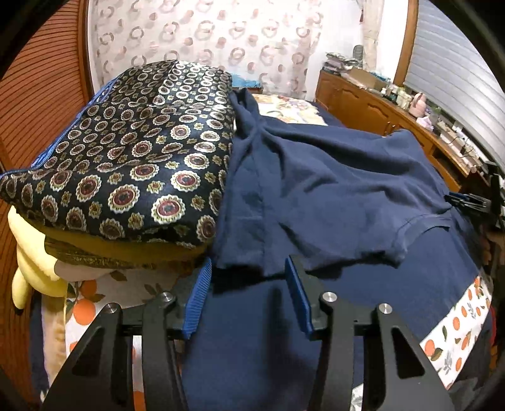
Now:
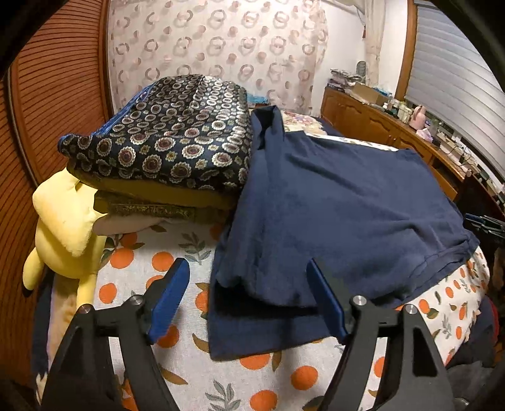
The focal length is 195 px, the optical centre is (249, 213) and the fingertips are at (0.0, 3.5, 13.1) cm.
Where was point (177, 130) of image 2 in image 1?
[126, 144]
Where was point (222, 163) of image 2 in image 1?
[167, 218]
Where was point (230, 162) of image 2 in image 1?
[181, 212]
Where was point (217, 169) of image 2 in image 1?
[162, 226]
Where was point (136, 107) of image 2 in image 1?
[87, 113]
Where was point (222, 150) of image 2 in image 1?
[170, 191]
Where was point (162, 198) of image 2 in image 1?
[105, 253]
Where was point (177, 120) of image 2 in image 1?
[129, 127]
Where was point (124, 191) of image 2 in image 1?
[66, 241]
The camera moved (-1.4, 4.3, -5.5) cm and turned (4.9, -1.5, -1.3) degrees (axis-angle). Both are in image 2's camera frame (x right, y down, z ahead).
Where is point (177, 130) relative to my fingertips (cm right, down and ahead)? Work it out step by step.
Same point in image 1: (126, 144)
Lens distortion: too large to triangulate
Depth ≈ 18.0 cm
Right of the camera ≈ -7.4 cm
Down from the camera ≈ -8.7 cm
Offset = (right, down, depth) - fingertips = (-7.4, -8.7, 18.0) - (0.0, 3.5, 13.1) = (-7.4, -12.2, 4.9) cm
Between the fingers? no
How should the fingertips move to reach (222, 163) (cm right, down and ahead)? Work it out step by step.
Same point in image 1: (167, 218)
Lens distortion: small
With the camera's turn undone = (167, 218) rotated by (-4.9, 1.5, 1.3) degrees = (172, 233)
Shift in y = 233 - 163 = 70 px
Pixels from centre = 233 - 213 = 20 px
Depth = (focal length · move down - pixels from centre · move ahead) / shift = (195 · 4.3 - 20 · (-5.5)) / 70 = (838.5 - (-110)) / 70 = 948.5 / 70 = 13.6 cm
Right of the camera = (x - centre x) · depth / focal length = (222 - 249) · 13.6 / 195 = -1.9 cm
Down from the camera = (y - centre y) · depth / focal length = (163 - 213) · 13.6 / 195 = -3.5 cm
Offset = (right, down, depth) - fingertips = (-1.9, -3.5, 13.6) - (0.0, 3.5, 13.1) = (-1.9, -7.0, 0.5) cm
Between the fingers? no
